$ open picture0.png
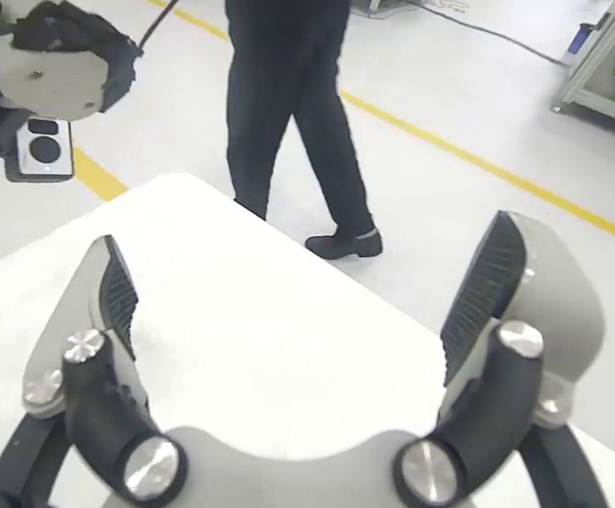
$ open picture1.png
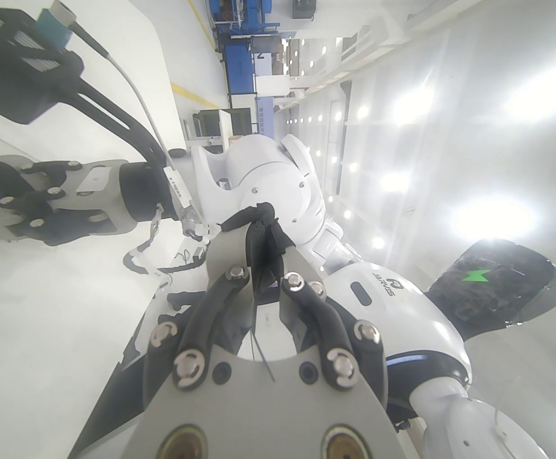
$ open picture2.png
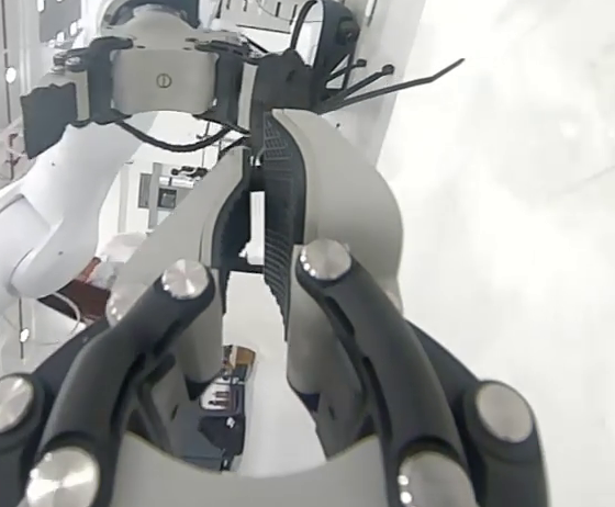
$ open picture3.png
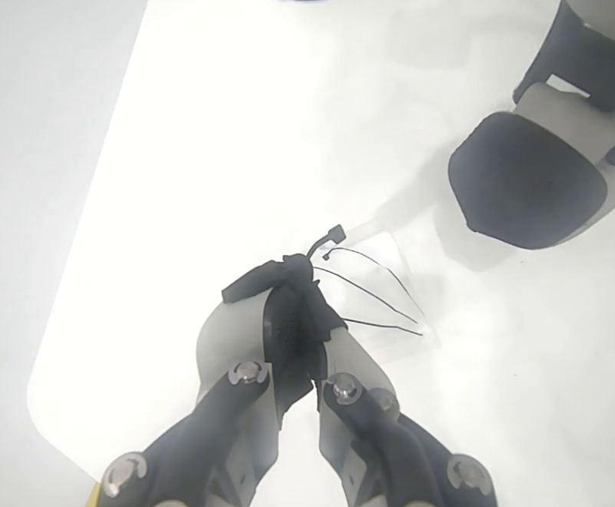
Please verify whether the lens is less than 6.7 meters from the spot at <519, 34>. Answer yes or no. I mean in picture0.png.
yes
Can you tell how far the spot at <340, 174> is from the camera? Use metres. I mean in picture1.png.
6.51 meters
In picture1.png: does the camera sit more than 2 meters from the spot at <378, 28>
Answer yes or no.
yes
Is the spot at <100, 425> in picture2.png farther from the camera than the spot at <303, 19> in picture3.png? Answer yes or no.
no
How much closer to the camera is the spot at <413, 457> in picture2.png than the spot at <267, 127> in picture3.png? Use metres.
0.23 meters
